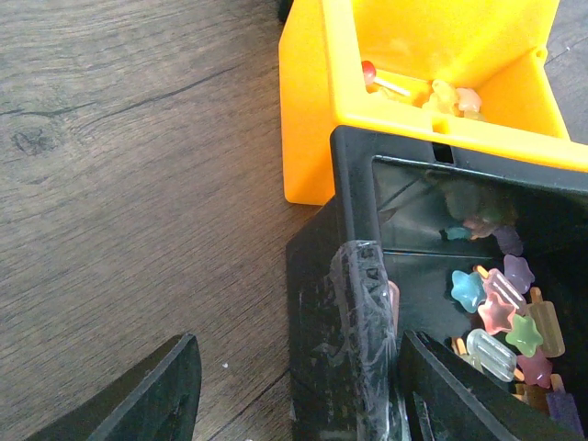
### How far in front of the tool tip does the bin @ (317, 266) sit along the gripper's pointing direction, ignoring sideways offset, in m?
0.031

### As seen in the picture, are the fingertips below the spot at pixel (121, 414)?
no

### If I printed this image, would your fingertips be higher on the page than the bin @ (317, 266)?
no

